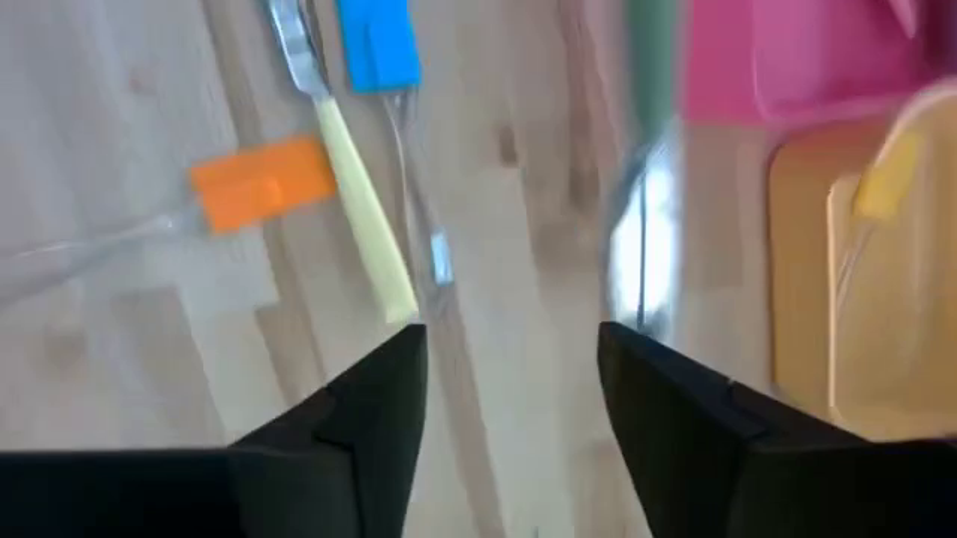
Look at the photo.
Centering the claw on the pink bin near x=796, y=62 means moving it 6.8 inches to the right and 2.7 inches up.
To be level with the pink bin, the gripper must still advance 8.1 inches.
